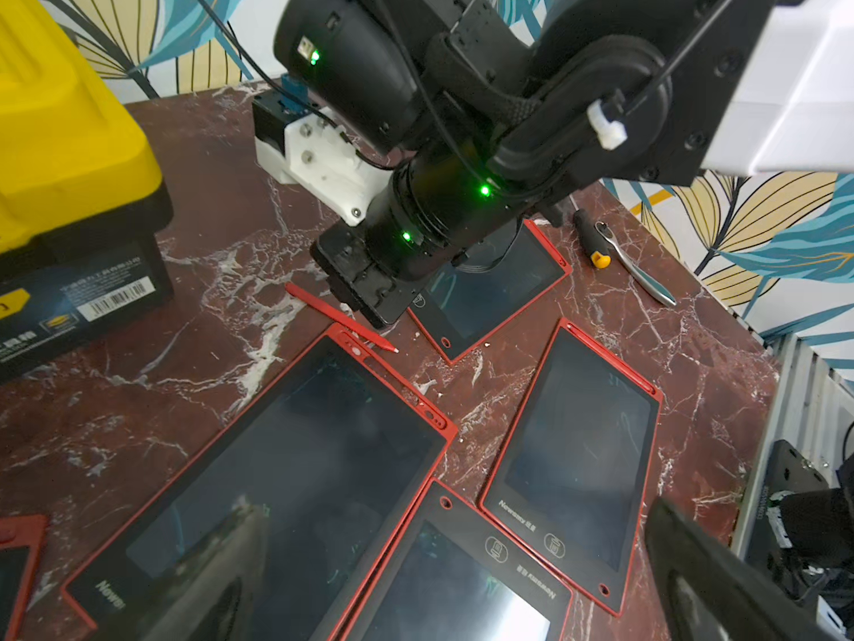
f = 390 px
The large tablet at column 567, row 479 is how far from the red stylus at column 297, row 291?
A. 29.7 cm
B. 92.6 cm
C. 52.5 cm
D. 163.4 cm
A
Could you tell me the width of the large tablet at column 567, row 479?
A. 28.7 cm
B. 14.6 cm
B
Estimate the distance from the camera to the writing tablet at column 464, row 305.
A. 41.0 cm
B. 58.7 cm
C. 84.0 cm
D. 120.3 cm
A
